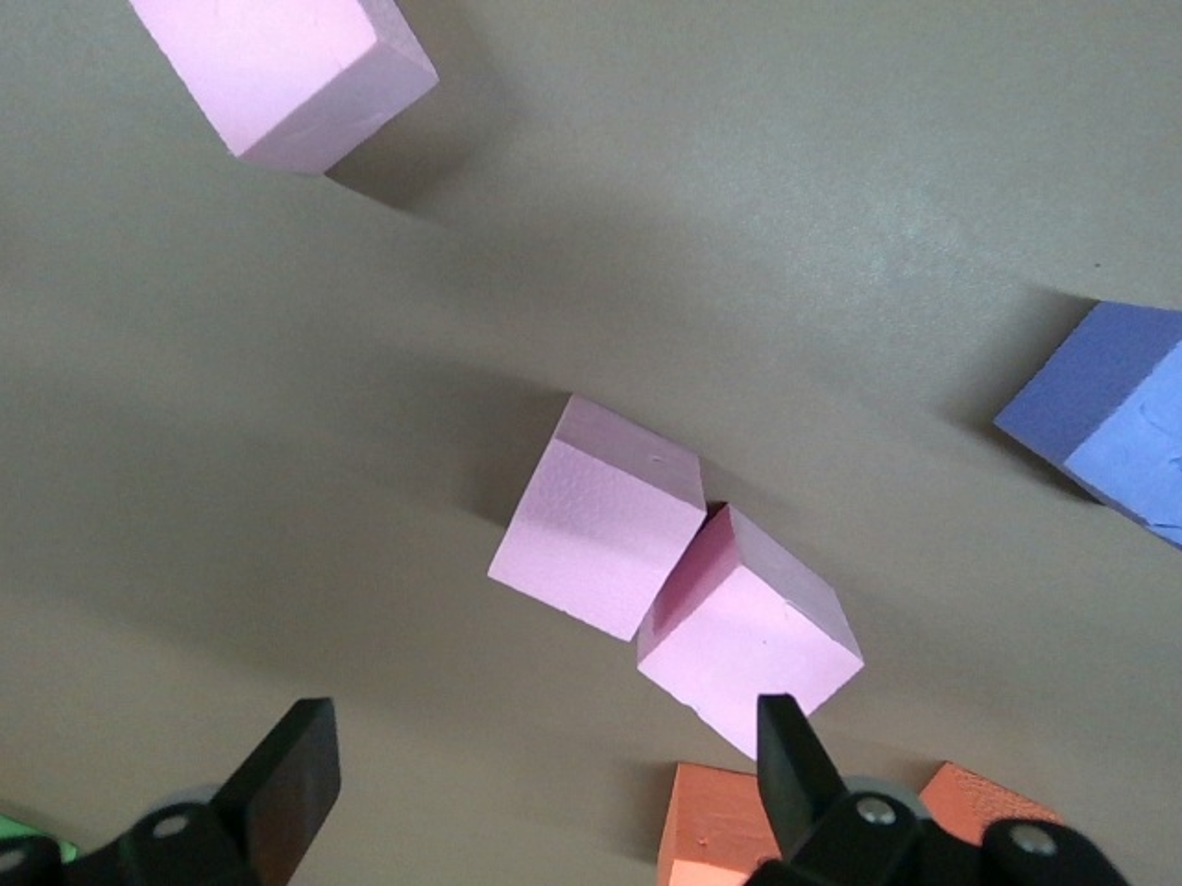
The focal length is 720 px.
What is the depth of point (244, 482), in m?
0.335
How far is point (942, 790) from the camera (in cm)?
32.5
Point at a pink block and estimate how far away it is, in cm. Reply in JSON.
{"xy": [610, 515], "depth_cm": 24.9}
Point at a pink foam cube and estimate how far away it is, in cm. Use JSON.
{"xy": [741, 626], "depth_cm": 25.9}
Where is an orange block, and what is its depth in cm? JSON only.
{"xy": [966, 802], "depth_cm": 30.9}
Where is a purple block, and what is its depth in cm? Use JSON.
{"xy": [1097, 410], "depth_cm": 23.0}
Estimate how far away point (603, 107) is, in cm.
27.0
